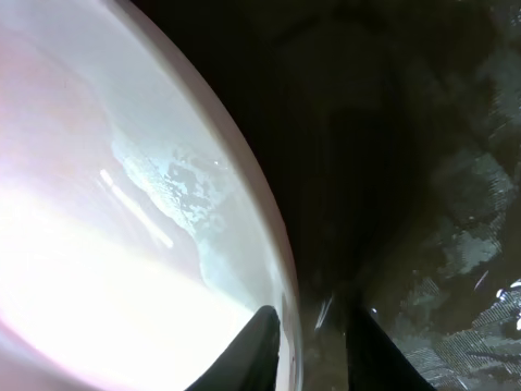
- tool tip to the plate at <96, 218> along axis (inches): 1.0
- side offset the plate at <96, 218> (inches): 2.7 left
